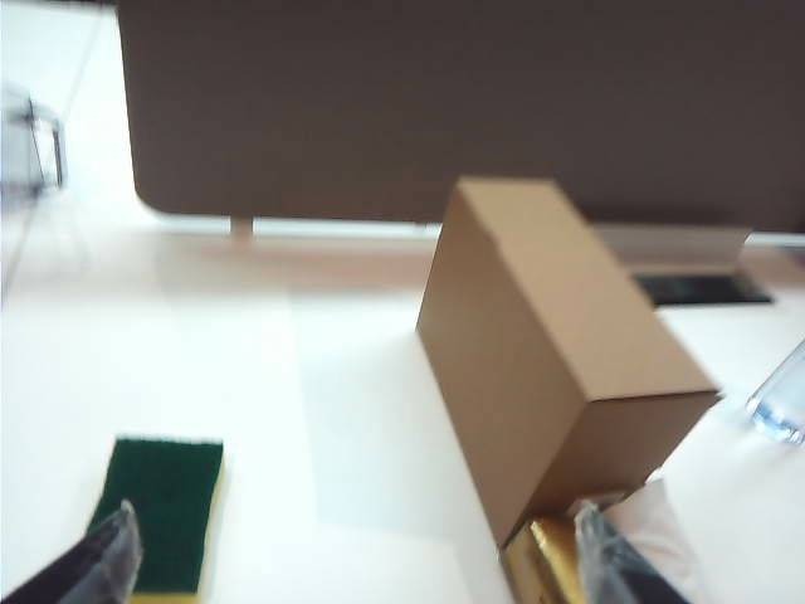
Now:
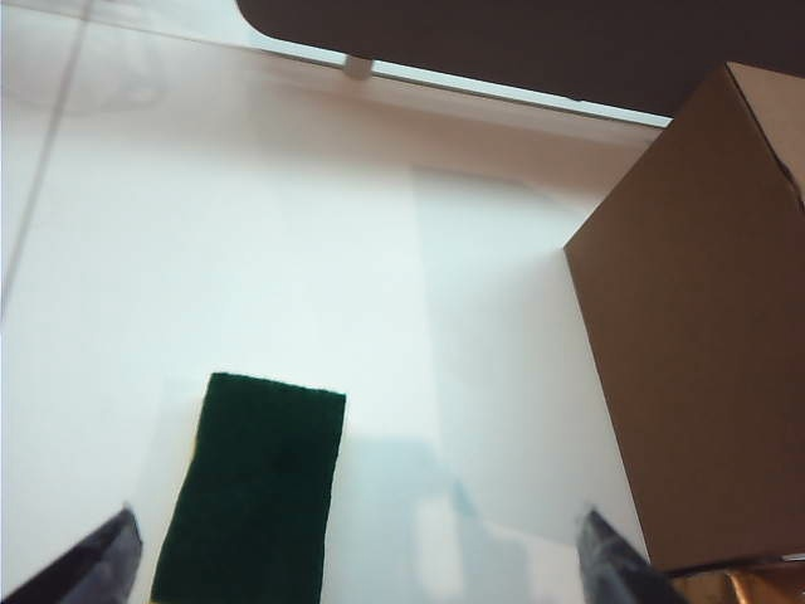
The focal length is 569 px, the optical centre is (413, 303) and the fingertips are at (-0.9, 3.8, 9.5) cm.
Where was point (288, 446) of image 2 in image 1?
[176, 481]
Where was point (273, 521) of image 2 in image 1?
[163, 531]
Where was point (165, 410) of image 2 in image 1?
[85, 477]
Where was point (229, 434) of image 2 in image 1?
[130, 477]
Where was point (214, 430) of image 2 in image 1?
[118, 475]
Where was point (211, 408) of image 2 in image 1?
[117, 461]
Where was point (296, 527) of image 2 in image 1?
[180, 534]
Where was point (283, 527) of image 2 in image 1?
[170, 534]
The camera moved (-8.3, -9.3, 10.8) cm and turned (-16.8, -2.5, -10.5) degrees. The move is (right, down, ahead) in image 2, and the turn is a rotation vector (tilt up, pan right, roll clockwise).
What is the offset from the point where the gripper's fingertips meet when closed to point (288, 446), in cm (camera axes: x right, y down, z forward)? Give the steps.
Same point in image 1: (176, 481)
Lens distortion: small
With the camera's turn undone = (176, 481) rotated by (16.8, 2.5, 10.5) degrees = (200, 267)
Parallax in y = 267 - 446 = -179 px
Pixels from centre = 267 - 303 = -36 px
Depth = (focal length · move down - pixels from centre · move ahead) / parallax = (569 · (-9.3) - (-36) · 10.8) / (-179) = (-5291.7 - (-388.8)) / (-179) = -4902.9 / (-179) = 27.4 cm
Right of the camera = (x - centre x) · depth / focal length = (288 - 413) · 27.4 / 569 = -6.0 cm
Down from the camera = (y - centre y) · depth / focal length = (446 - 303) · 27.4 / 569 = 6.9 cm
From the fingertips = (right, down, depth) - fingertips = (-6.0, 6.9, 27.4) - (-0.9, 3.8, 9.5) = (-5.1, 3.1, 17.9) cm
Is that point where the fingertips would close? no
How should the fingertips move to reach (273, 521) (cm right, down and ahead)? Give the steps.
Same point in image 1: (163, 531)
Lens distortion: small
With the camera's turn undone = (163, 531) rotated by (16.8, 2.5, 10.5) degrees = (186, 309)
Parallax in y = 309 - 521 = -212 px
Pixels from centre = 309 - 303 = 6 px
Depth = (focal length · move down - pixels from centre · move ahead) / parallax = (569 · (-9.3) - 6 · 10.8) / (-212) = (-5291.7 - 64.8) / (-212) = -5356.5 / (-212) = 25.3 cm
Right of the camera = (x - centre x) · depth / focal length = (273 - 413) · 25.3 / 569 = -6.2 cm
Down from the camera = (y - centre y) · depth / focal length = (521 - 303) · 25.3 / 569 = 9.7 cm
From the fingertips = (right, down, depth) - fingertips = (-6.2, 9.7, 25.3) - (-0.9, 3.8, 9.5) = (-5.3, 5.9, 15.8) cm
Is that point where the fingertips would close? no
